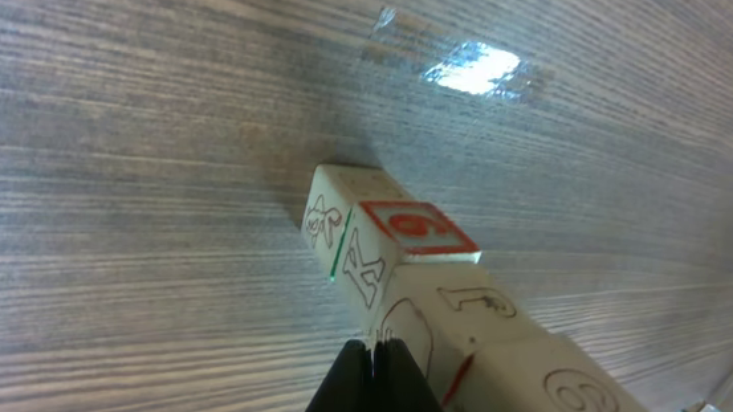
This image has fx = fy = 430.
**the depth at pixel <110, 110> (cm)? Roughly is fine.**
12 cm

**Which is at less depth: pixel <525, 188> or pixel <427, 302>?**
pixel <427, 302>

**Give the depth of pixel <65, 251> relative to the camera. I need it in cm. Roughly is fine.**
13 cm

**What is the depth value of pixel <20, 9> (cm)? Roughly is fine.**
10 cm

